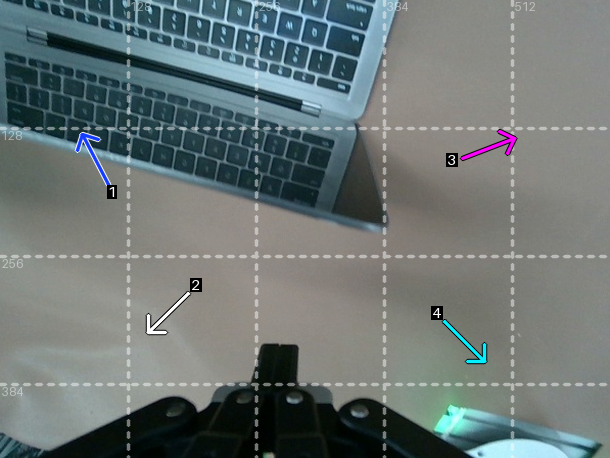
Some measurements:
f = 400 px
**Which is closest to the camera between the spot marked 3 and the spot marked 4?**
The spot marked 3, it seems.

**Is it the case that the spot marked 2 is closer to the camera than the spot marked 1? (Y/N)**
N

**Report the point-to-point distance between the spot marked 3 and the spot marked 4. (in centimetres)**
24.7 centimeters or so.

